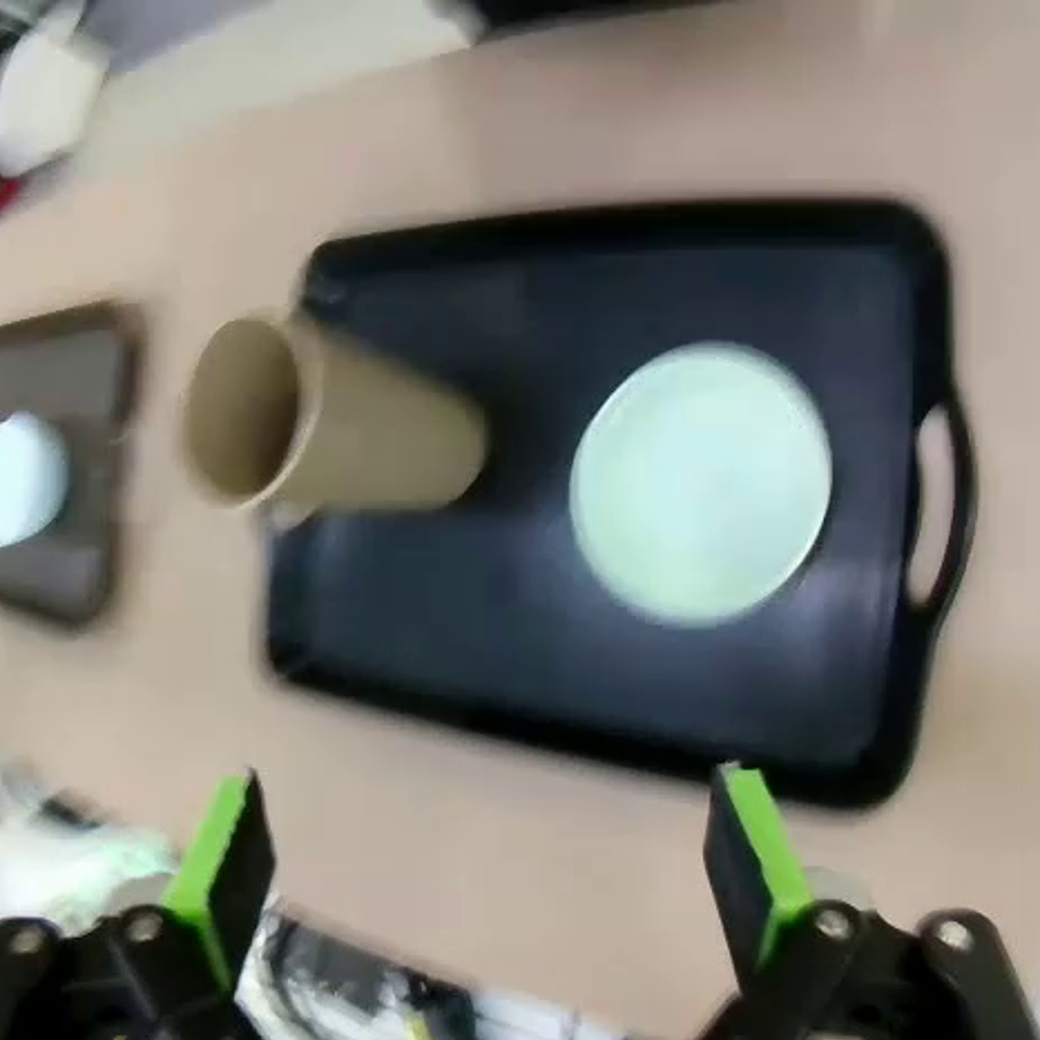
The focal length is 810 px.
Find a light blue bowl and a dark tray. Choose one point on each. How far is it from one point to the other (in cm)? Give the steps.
Light blue bowl: pixel (701, 474), depth ≈ 34.4 cm
Dark tray: pixel (463, 614), depth ≈ 46.2 cm
Difference in the image plane ≈ 12.7 cm
Depth difference = 46.2 - 34.4 = 11.8 cm
Straight-line distance = √(difference in the image plane² + depth difference²) = √(12.7² + 11.8²) = 17.3 cm
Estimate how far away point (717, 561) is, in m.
0.338
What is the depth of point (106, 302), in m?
0.632
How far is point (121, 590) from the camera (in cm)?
62.8
